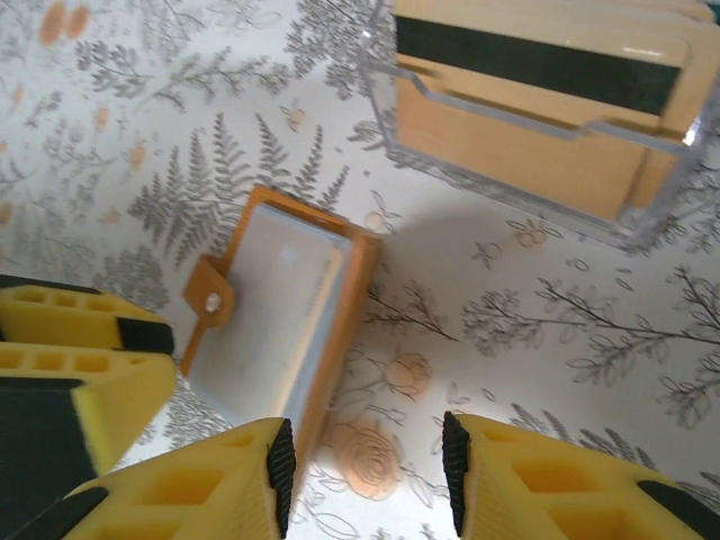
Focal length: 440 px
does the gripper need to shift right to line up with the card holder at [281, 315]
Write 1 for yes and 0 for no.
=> 0
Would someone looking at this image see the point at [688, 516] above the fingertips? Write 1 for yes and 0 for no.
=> 0
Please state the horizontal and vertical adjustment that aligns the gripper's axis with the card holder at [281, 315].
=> left 1.4 in and down 1.1 in
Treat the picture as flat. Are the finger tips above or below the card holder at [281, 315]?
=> below
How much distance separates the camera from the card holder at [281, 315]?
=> 7.5 in
